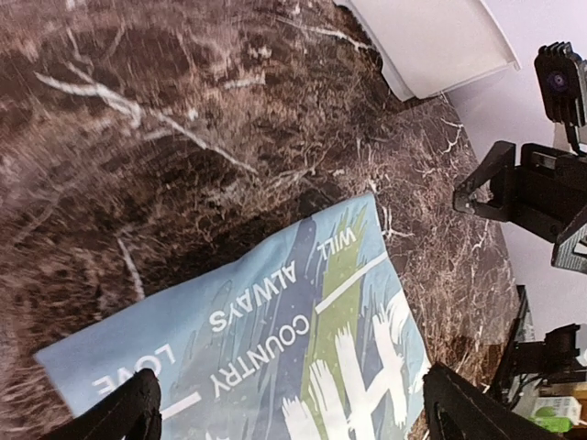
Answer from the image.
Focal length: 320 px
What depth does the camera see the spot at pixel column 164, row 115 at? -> About 7.5 in.
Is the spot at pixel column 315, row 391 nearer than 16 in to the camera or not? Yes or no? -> Yes
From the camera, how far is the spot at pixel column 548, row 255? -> Looks like 21.3 in.
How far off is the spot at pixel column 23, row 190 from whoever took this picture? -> Close to 5.1 in.
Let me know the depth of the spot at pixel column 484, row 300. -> I'd estimate 16.4 in.
